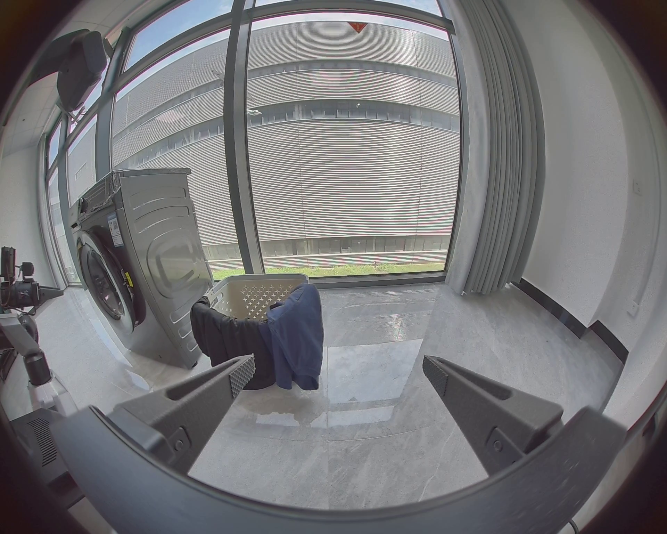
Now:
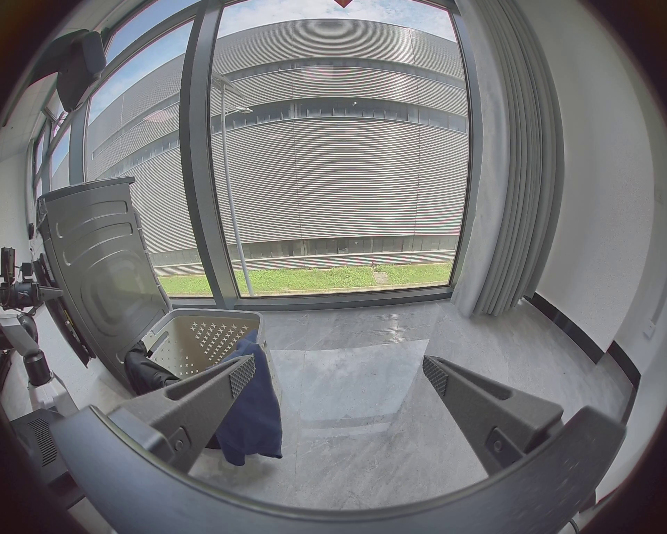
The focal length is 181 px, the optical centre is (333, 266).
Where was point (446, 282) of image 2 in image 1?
[442, 268]
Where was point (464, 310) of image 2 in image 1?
[456, 289]
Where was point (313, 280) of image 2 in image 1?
[330, 264]
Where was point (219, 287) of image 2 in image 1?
[251, 267]
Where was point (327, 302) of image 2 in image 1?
[342, 281]
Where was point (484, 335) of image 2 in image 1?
[473, 309]
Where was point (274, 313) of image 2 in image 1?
hidden
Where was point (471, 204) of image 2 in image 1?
[461, 201]
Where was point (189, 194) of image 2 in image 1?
[232, 188]
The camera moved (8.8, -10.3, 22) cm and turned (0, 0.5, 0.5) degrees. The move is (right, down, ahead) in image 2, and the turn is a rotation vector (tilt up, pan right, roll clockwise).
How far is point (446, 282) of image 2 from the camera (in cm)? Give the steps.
Same point in image 1: (442, 268)
Lens distortion: too large to triangulate
Estimated depth: about 115.8 cm
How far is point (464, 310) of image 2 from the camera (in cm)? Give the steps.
Same point in image 1: (456, 289)
Lens distortion: too large to triangulate
Estimated depth: about 88.3 cm
